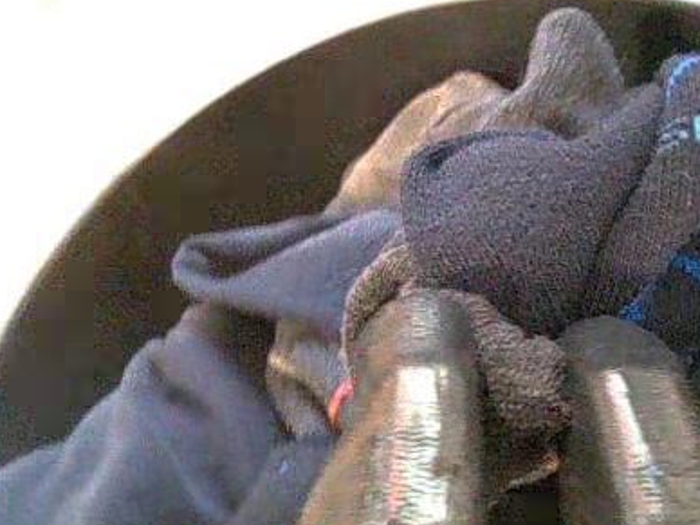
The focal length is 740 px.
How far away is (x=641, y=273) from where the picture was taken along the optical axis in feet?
0.304

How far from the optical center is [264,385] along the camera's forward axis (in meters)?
0.206

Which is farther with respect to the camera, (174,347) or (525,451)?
(174,347)

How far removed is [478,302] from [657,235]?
26mm

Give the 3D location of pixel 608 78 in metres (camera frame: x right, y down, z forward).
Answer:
(0.048, -0.034, 0.131)

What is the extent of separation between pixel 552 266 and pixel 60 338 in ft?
0.677

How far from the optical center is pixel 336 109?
28.4 cm

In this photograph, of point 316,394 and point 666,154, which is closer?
point 666,154

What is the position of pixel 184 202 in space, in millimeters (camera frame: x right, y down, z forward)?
(-61, -22, 281)

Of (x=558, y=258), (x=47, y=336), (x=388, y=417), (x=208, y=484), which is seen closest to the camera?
(x=388, y=417)

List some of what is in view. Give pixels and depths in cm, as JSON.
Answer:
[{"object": "dark blue sock", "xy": [565, 188], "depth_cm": 9.4}]

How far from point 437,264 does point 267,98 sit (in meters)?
0.196

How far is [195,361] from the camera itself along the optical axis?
0.209 meters

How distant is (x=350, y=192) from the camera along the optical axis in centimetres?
29.2

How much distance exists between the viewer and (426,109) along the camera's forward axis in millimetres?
276

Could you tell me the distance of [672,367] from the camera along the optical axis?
70mm

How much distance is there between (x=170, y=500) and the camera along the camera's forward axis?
7.00 inches

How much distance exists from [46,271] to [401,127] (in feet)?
0.440
